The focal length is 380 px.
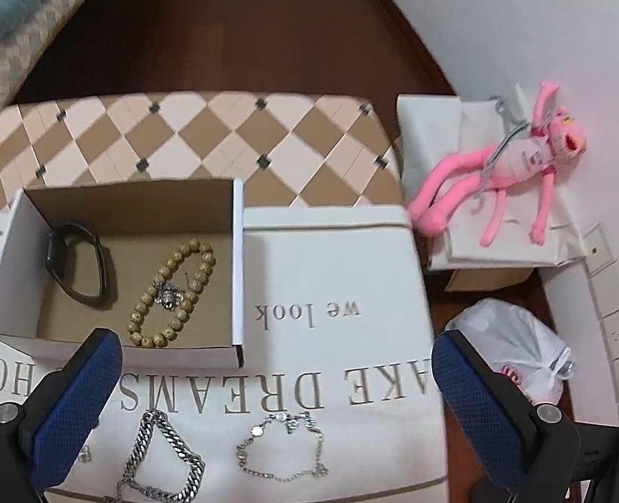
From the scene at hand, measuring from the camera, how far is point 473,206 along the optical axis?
707mm

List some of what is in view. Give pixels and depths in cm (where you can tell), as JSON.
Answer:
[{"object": "open cardboard box", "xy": [237, 274], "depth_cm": 22.4}, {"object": "plastic bag", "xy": [517, 354], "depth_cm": 61.1}, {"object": "thin silver bracelet", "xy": [282, 444]}, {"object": "pink plush toy", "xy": [504, 172], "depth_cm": 69.7}, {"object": "thick silver chain", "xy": [160, 459]}, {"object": "black wristband", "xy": [77, 263], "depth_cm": 27.8}]

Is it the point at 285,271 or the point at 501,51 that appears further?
the point at 501,51

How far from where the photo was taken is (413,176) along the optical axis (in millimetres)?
765

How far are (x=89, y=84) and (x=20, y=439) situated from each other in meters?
1.308

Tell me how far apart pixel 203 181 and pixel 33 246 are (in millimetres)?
156

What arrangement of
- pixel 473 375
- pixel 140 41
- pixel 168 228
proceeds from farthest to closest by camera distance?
pixel 140 41
pixel 168 228
pixel 473 375

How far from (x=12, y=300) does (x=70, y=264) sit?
7.1 cm

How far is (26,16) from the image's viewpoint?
435 mm

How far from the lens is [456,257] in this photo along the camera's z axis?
63.4 centimetres

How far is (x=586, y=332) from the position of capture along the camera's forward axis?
0.624m

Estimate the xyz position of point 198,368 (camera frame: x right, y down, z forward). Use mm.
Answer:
(-79, 86, 256)

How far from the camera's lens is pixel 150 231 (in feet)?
0.981

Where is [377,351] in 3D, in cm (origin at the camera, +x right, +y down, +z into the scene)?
(5.5, 7.9, 28.8)

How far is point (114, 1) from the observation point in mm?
1293

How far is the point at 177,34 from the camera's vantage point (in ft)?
3.888

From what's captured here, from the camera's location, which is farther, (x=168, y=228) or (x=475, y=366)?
(x=168, y=228)

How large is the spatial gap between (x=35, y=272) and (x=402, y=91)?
121.7 cm
